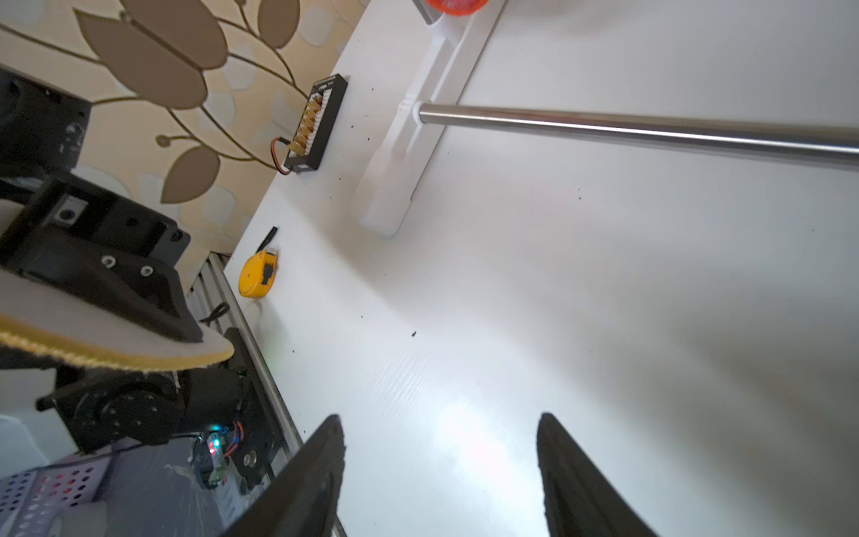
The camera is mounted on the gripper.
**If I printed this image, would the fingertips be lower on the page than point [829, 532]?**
No.

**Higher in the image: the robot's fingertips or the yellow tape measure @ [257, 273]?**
In the image, the yellow tape measure @ [257, 273] appears higher than the robot's fingertips.

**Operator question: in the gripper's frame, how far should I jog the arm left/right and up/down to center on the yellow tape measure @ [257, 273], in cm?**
It's 24.8 cm left and 10.7 cm down in the gripper's frame.

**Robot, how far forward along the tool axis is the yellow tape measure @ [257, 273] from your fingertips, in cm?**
About 29.7 cm, forward only.

